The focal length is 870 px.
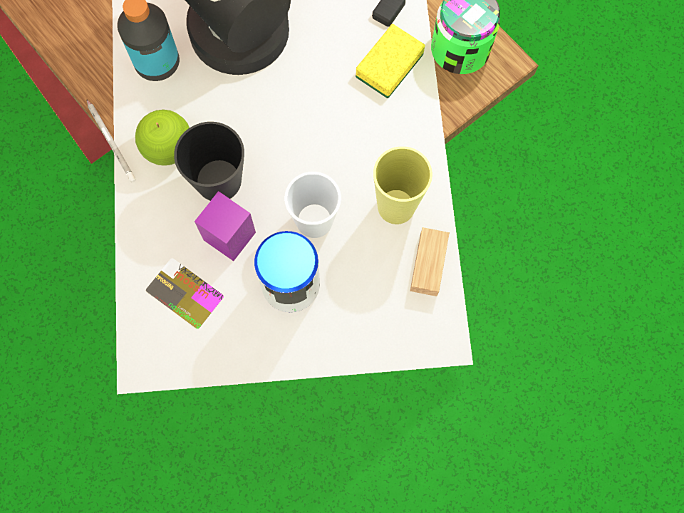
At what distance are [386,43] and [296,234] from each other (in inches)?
12.94

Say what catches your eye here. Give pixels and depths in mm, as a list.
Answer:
- bottle [148,40]: 1095 mm
- cup [313,203]: 1131 mm

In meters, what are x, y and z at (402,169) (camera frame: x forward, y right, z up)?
(1.085, 0.076, 0.108)

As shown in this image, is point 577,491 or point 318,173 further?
point 577,491

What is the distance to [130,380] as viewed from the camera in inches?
42.21

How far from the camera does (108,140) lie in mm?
1154

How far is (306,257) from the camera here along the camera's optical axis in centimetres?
100.3

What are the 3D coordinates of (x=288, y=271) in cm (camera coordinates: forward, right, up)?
(99.9, -6.1, -1.7)

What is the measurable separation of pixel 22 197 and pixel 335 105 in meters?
1.23

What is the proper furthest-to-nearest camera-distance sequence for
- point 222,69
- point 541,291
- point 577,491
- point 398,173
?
point 541,291, point 577,491, point 222,69, point 398,173

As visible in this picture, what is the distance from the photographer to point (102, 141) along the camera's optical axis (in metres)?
2.11

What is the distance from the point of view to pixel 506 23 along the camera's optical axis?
228.2 centimetres

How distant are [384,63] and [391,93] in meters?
0.04

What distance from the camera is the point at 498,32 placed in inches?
47.72

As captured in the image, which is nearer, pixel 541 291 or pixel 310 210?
pixel 310 210

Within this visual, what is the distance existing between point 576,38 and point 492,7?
125.9 cm

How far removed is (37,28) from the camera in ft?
3.97

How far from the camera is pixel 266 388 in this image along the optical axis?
6.590 feet
